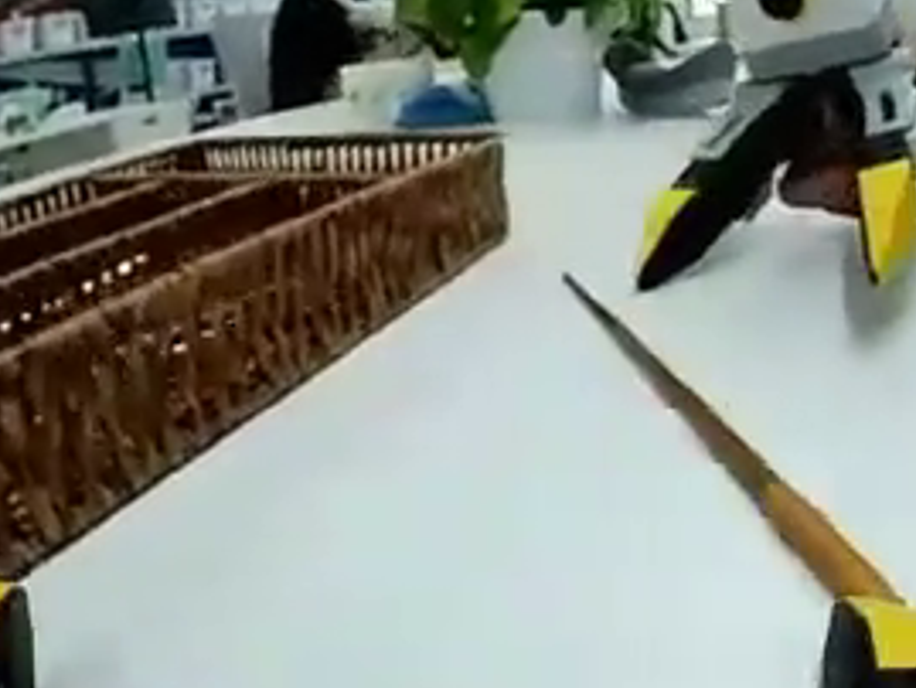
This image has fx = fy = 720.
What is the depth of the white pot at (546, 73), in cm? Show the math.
Real span ≈ 12.2 cm
Edge pixels: (492, 68), (601, 68)
Span in the image = 601 - 492 = 109 px
Distance from the camera = focal length * real span / span in the image = 720 * 12.2 / 109 = 80.6 cm
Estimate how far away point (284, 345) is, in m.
0.222
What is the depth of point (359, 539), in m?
0.149
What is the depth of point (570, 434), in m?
0.183
